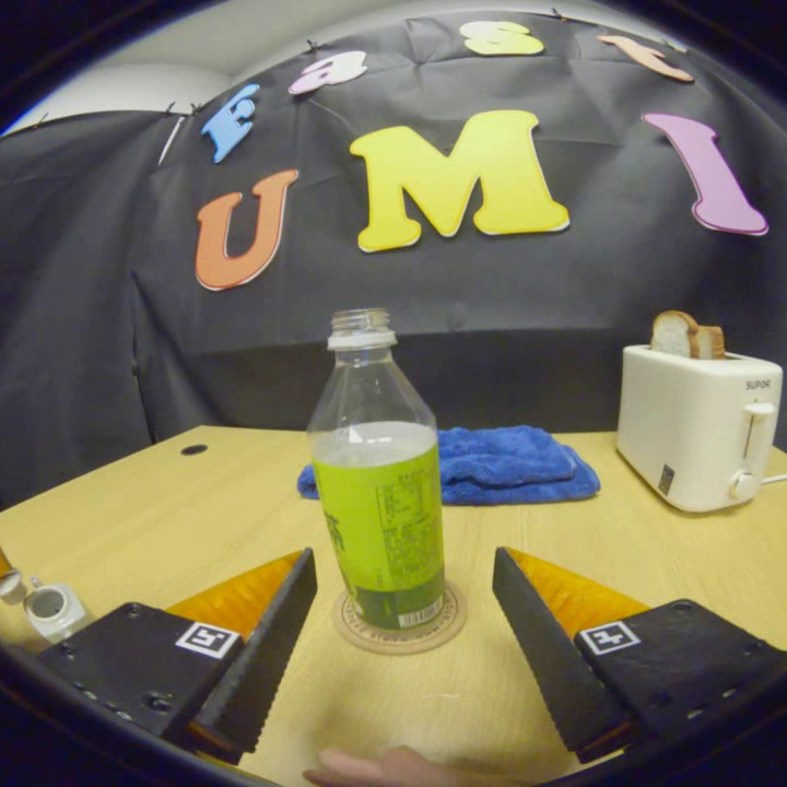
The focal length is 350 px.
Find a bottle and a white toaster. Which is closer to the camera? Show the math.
Bottle: pixel (372, 430), depth ≈ 14.7 cm
White toaster: pixel (696, 417), depth ≈ 23.4 cm
Depths: 14.7 < 23.4
Closer to the camera: bottle
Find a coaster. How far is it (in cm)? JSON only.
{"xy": [415, 641], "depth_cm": 17.7}
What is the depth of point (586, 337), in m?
0.464
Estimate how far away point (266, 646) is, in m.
0.072
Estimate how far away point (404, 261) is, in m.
0.544
